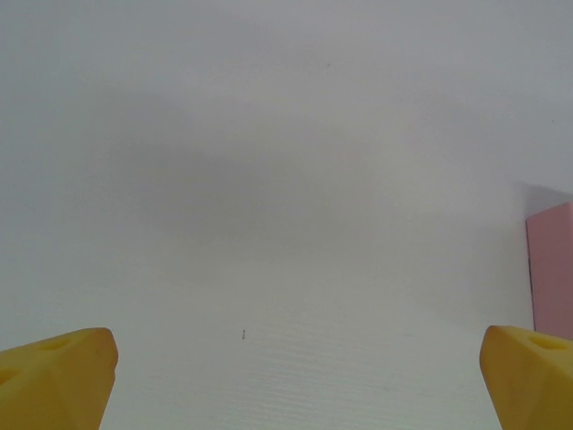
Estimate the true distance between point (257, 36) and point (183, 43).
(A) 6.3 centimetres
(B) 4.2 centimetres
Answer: (A)
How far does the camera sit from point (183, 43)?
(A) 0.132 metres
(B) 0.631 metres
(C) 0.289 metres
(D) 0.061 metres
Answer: (C)
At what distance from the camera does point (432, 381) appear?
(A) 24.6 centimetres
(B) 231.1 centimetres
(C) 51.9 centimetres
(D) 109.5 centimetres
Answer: (A)
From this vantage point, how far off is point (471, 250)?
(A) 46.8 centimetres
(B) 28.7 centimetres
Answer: (B)
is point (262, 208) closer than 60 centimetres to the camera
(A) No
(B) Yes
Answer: (B)
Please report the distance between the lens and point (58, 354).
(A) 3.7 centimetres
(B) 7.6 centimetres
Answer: (B)
